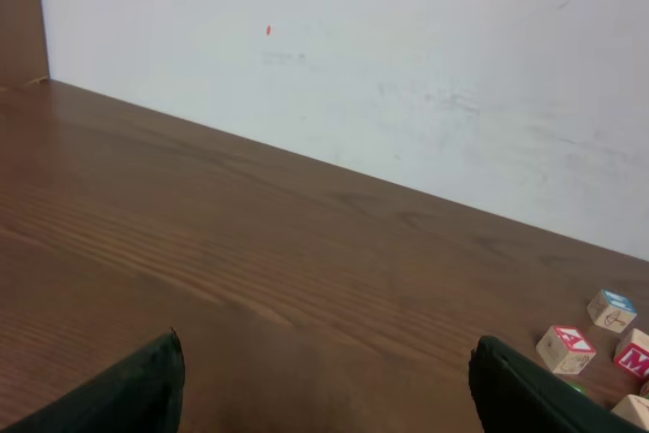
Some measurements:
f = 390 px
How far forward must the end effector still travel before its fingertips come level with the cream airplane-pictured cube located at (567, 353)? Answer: 7 in
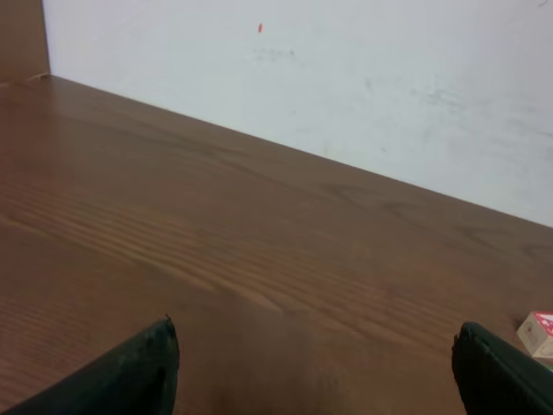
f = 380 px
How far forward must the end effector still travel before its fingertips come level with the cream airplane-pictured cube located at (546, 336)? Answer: 7 in
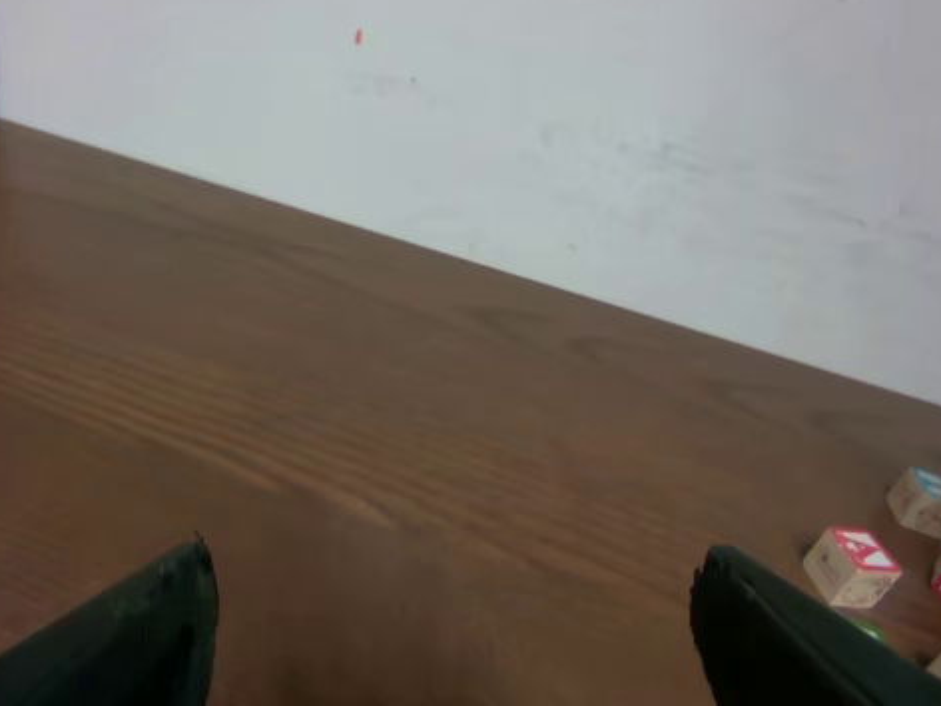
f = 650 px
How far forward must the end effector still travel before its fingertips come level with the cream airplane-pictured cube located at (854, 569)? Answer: 7 in
